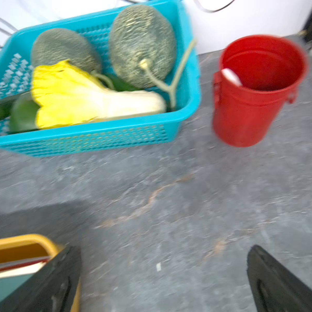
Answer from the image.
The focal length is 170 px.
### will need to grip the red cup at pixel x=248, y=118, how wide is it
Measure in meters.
0.092 metres

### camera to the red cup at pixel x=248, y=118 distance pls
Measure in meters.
0.233 metres

